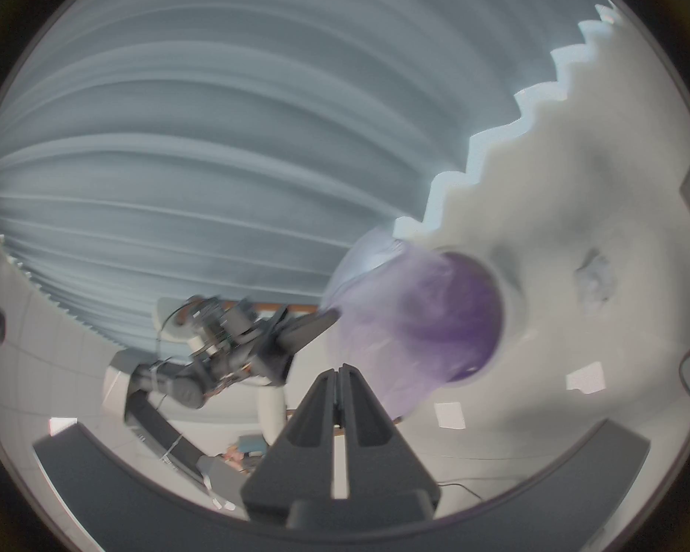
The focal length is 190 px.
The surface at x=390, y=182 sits 49.8 centimetres from the camera.
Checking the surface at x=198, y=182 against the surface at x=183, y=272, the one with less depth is the surface at x=198, y=182.
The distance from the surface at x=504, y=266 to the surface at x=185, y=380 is 65.6 centimetres.
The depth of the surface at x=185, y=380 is 19.6 centimetres.
